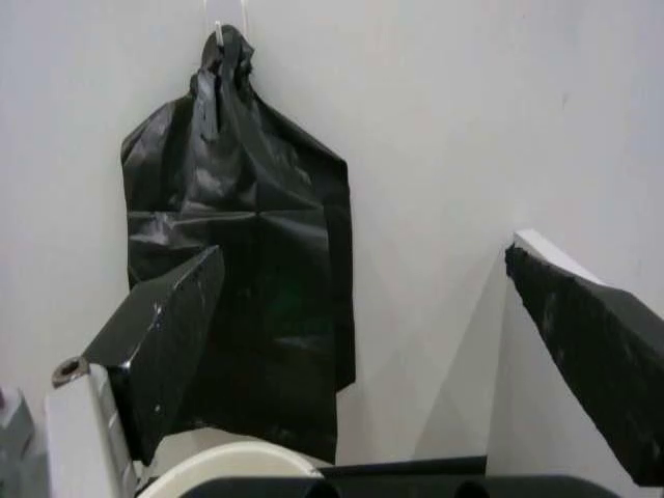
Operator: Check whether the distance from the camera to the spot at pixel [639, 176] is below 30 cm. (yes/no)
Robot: no
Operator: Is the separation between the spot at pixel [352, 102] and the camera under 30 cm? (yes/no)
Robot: no
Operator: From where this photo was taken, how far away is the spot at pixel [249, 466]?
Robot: roughly 38.0 cm
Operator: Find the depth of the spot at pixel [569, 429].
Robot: roughly 38.1 cm
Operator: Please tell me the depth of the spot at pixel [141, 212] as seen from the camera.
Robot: roughly 43.9 cm
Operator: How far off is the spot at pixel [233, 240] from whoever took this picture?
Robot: roughly 40.8 cm
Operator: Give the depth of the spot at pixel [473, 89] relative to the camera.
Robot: roughly 43.6 cm
